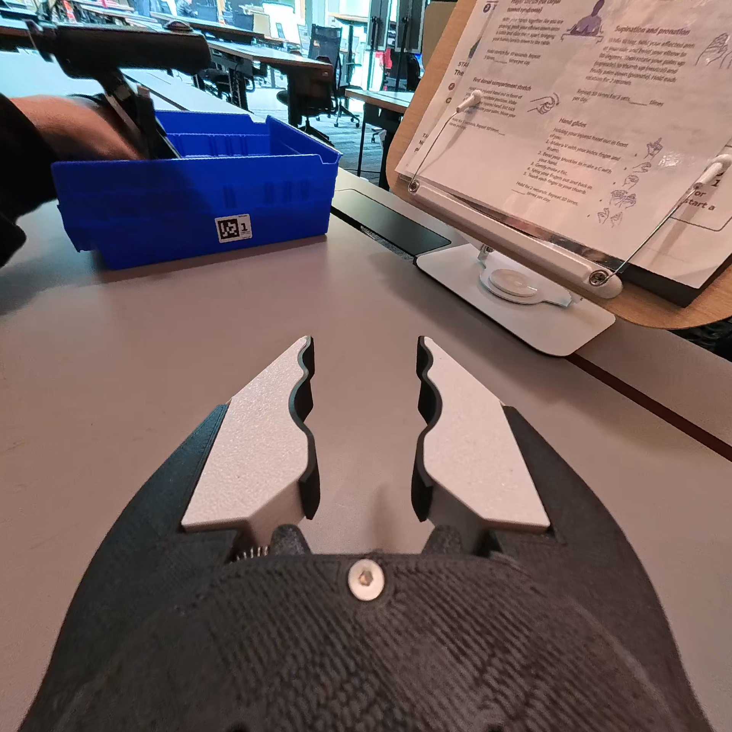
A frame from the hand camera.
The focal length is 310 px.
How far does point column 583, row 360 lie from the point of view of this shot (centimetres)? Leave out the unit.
32.3

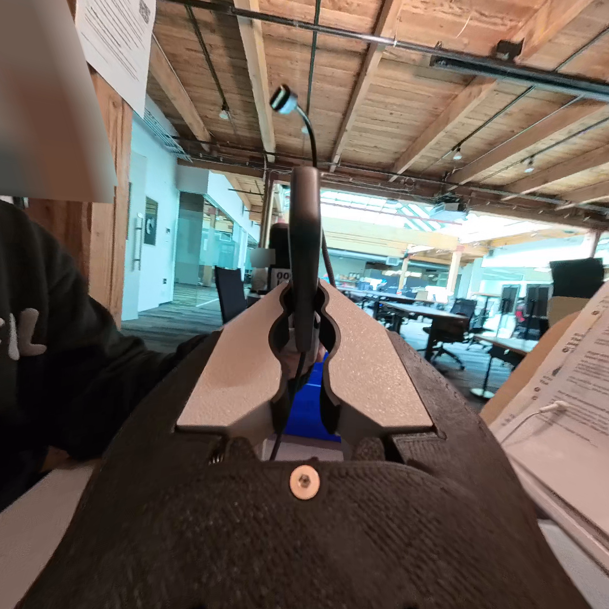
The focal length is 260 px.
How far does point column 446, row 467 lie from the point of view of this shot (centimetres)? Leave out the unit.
5.6

